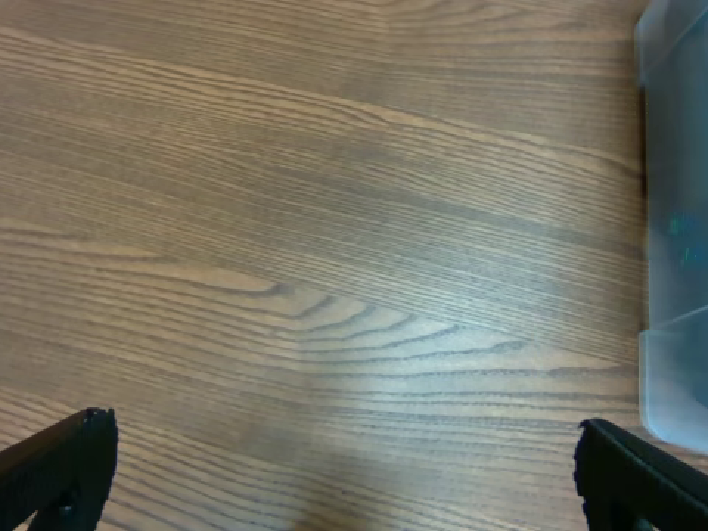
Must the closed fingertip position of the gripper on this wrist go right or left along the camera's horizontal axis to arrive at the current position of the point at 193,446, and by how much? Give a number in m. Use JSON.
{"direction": "left", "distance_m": 0.107}

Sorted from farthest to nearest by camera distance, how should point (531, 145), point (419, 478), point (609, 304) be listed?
point (531, 145) > point (609, 304) > point (419, 478)

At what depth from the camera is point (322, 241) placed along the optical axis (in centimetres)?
36.1

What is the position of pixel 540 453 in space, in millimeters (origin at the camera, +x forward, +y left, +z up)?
(326, -126, -128)

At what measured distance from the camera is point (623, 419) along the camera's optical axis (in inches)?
13.05

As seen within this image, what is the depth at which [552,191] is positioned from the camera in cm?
37.2

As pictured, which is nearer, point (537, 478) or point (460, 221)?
point (537, 478)

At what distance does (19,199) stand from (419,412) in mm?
345

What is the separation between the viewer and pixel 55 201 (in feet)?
1.20

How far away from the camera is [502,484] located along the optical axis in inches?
12.62

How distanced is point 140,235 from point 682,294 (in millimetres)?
378

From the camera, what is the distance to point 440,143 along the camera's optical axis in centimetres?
38.1

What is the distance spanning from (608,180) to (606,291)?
0.290 ft

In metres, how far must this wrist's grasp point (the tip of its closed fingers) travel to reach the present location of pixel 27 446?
0.05

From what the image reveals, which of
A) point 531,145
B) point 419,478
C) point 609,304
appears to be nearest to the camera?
point 419,478

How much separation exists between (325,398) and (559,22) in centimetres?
36.7

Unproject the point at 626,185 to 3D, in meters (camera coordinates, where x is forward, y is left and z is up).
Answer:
(0.374, -0.211, 0.062)

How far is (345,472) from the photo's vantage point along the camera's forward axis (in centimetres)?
32.1

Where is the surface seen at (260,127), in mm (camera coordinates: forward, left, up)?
(383, 75, 111)

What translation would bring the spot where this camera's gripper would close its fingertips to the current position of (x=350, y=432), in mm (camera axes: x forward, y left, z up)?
(232, 0, -81)

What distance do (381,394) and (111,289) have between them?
0.21m

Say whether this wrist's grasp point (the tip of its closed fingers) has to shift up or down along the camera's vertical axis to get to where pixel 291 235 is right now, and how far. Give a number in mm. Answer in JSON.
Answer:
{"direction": "up", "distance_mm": 57}

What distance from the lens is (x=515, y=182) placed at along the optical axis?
1.227 feet

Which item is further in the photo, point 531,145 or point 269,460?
point 531,145

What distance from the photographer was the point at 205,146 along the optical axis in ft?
1.24

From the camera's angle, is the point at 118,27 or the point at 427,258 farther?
the point at 118,27

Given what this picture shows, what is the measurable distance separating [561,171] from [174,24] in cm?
34.5
